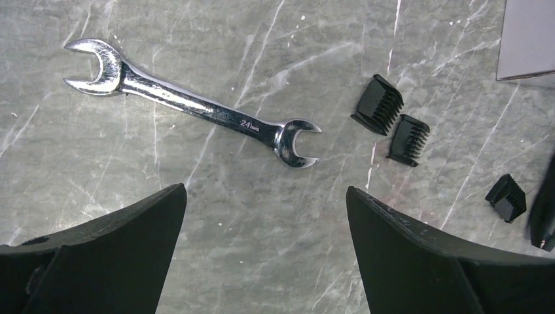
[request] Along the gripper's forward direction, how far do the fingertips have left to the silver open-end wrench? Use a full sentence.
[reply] To be level with the silver open-end wrench, the gripper must still advance 11.0 centimeters.
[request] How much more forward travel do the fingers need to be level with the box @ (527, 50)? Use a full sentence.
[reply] The approach depth from the fingertips to the box is about 20.2 centimeters.
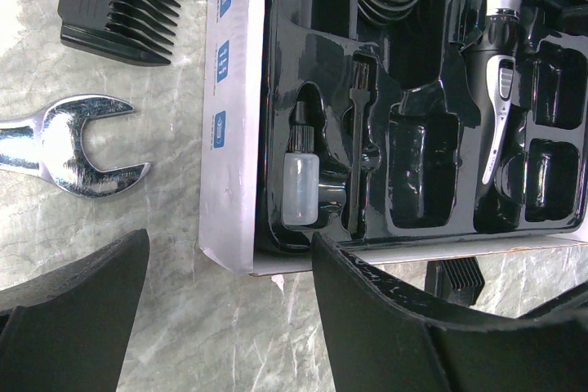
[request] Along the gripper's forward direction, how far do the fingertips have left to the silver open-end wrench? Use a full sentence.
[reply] To be level with the silver open-end wrench, the gripper must still advance 3.0 centimeters.
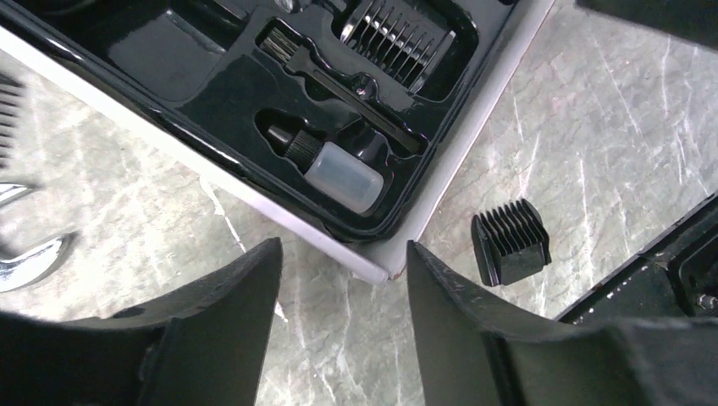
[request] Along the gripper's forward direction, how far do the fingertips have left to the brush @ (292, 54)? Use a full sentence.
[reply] To be level with the brush @ (292, 54), the gripper must still advance 6.2 centimeters.
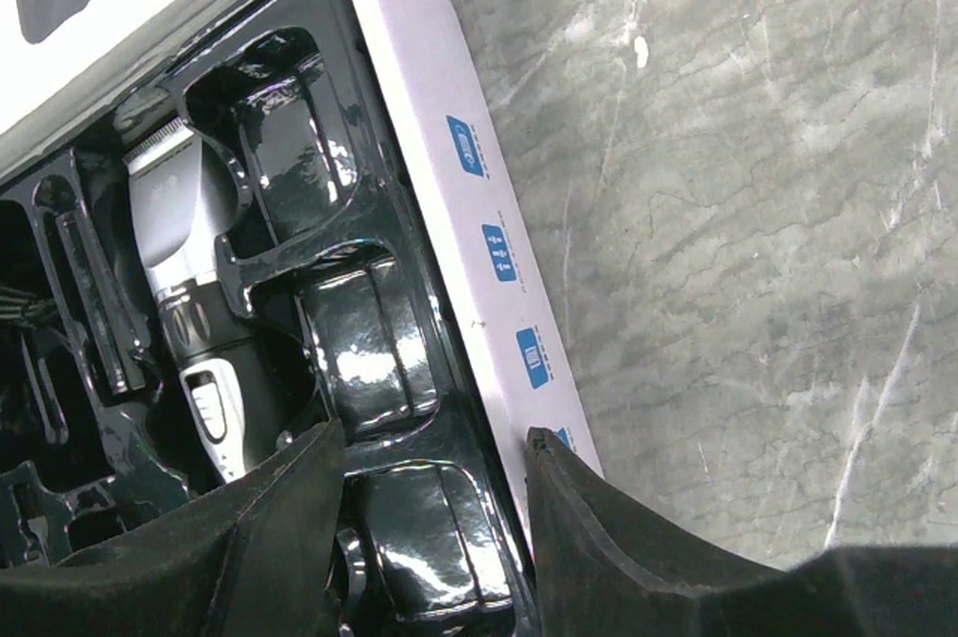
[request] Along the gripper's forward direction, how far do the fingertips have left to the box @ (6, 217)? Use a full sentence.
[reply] To be level with the box @ (6, 217), the gripper must still advance 10.9 centimeters.
